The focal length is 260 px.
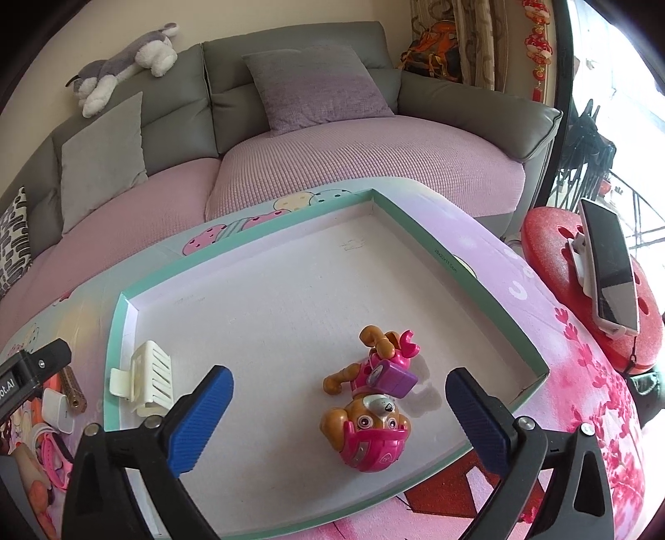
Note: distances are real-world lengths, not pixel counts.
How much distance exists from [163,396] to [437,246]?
234mm

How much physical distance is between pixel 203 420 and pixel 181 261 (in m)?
0.184

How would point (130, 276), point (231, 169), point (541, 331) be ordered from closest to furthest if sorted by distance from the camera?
point (541, 331) → point (130, 276) → point (231, 169)

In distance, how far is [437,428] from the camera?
5.03 inches

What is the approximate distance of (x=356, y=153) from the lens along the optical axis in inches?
17.10

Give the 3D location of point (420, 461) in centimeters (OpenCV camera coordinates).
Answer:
(4.7, 9.6, 11.7)

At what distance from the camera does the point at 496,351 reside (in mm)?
151

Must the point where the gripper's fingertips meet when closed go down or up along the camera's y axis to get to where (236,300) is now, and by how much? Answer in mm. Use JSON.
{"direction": "up", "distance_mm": 30}

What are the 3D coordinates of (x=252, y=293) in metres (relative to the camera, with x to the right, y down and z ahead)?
(-0.073, 0.000, 0.211)

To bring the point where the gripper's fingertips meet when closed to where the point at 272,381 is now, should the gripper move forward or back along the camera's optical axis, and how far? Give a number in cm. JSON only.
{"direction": "forward", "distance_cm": 3.0}

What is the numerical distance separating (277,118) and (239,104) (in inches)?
8.48

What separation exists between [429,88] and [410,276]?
943 millimetres

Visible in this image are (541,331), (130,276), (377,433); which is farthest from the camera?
(130,276)

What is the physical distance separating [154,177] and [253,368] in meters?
0.776

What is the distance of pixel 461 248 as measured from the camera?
0.730 feet

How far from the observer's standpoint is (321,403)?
0.147m

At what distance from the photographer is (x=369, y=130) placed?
0.543 meters

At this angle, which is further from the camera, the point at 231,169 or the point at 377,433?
the point at 231,169

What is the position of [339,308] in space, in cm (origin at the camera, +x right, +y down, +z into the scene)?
(0.2, 1.1, 19.2)

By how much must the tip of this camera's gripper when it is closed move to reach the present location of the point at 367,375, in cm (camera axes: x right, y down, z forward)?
(1.5, 0.7, 0.0)

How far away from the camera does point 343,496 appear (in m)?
0.109

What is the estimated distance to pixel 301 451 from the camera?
12.8 centimetres

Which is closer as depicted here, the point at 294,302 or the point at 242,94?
the point at 294,302

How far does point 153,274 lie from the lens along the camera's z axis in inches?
8.02

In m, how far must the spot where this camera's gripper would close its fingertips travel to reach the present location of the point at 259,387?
0.065

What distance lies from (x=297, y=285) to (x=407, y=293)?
0.293 feet

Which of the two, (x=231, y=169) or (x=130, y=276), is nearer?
(x=130, y=276)
